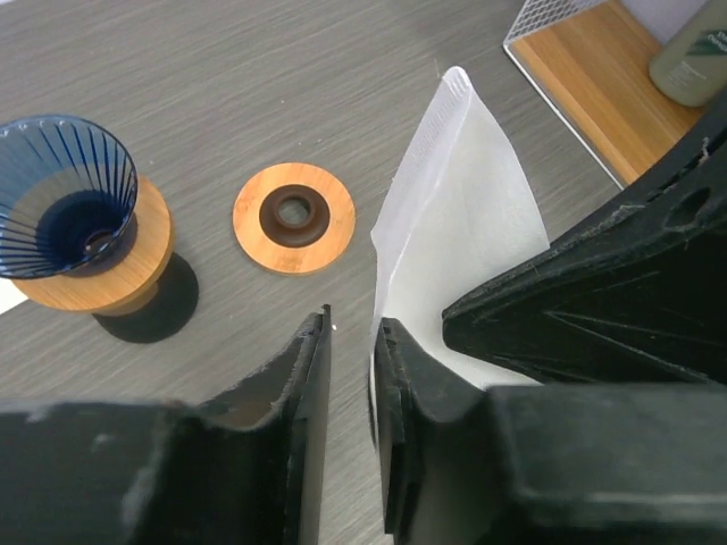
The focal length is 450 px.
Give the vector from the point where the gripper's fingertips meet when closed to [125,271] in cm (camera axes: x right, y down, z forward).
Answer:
(-14.4, -2.0, 12.3)

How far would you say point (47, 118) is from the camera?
24.1 centimetres

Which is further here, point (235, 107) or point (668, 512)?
point (235, 107)

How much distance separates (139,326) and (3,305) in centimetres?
13.9

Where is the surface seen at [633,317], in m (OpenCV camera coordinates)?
(0.066, 0.010, 0.108)

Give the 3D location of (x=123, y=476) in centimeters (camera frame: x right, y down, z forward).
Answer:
(-1.7, 1.4, 3.1)

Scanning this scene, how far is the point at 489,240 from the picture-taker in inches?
4.89

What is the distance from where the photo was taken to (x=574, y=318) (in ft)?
0.382

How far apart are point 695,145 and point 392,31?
523 mm

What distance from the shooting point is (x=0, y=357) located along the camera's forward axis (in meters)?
0.379

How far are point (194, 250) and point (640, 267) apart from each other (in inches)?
15.75

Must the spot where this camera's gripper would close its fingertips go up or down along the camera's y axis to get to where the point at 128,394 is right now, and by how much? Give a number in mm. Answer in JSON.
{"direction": "down", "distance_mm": 85}

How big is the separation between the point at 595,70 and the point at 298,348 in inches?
23.47

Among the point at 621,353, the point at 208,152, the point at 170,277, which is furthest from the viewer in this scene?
the point at 208,152

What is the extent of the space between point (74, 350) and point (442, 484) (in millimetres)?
427

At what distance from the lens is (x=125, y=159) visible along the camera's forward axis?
24.2 centimetres

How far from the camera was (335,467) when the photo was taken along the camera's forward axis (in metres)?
0.383

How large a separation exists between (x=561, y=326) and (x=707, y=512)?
3.74 inches

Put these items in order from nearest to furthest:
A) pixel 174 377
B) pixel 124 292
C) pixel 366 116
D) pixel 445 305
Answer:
1. pixel 445 305
2. pixel 124 292
3. pixel 174 377
4. pixel 366 116

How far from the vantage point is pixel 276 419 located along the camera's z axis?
65mm

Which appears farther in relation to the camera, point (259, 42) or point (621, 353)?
point (259, 42)

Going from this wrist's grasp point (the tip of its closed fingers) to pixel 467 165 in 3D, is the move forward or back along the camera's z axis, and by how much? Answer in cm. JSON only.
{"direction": "back", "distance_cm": 3.7}

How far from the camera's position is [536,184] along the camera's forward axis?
0.499 metres

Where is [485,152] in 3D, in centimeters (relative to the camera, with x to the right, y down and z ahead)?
(3.0, -3.0, 10.9)

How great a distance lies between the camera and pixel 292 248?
42.8cm

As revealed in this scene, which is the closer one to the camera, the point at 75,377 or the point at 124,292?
the point at 124,292

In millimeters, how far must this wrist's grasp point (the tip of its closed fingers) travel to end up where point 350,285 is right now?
287
